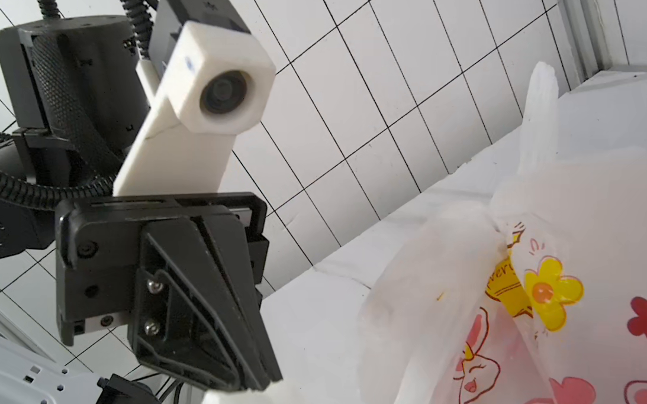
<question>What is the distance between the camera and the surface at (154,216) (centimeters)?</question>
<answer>16 centimeters</answer>
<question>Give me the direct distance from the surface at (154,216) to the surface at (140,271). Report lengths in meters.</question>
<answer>0.02 meters</answer>
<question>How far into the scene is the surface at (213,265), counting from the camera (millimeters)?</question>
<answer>154 millimeters</answer>
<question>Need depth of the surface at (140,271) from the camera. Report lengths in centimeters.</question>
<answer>16 centimeters</answer>
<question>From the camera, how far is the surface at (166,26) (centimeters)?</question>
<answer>14 centimeters</answer>
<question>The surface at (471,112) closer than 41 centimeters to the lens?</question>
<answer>No</answer>
